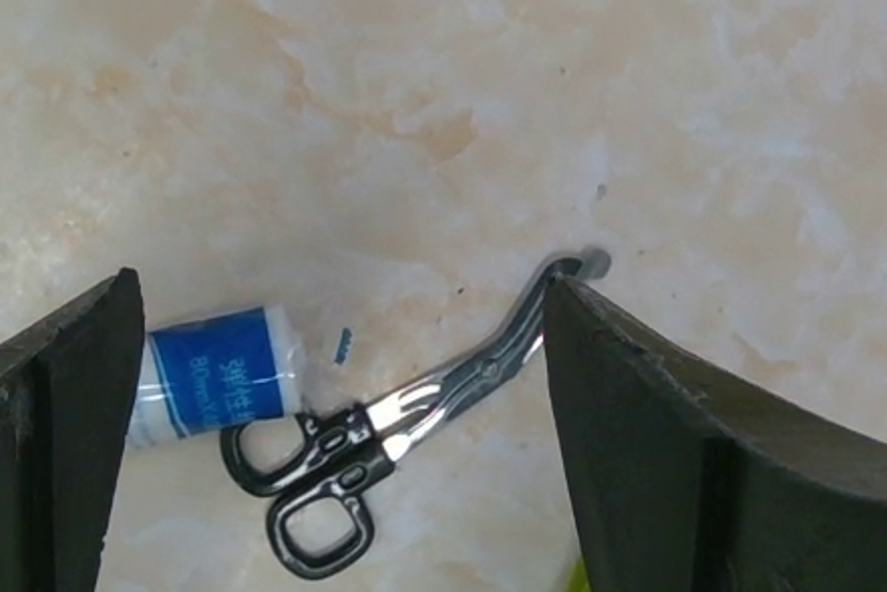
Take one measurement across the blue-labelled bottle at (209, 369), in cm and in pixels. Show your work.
True size: about 3.2 cm
Edges: (199, 320), (221, 429)
Size in the image = sqrt((221 - 199)^2 + (429 - 320)^2) = 111 px
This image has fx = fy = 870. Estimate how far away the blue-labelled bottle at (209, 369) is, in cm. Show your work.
Depth = focal length * true size / size in the image = 870 * 3.2 / 111 = 25.1 cm
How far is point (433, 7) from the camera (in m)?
0.298
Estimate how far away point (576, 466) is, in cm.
12.8
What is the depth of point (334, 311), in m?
0.289
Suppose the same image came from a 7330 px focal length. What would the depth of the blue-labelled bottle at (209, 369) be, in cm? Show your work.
Depth = focal length * true size / size in the image = 7330 * 3.2 / 111 = 211.3 cm
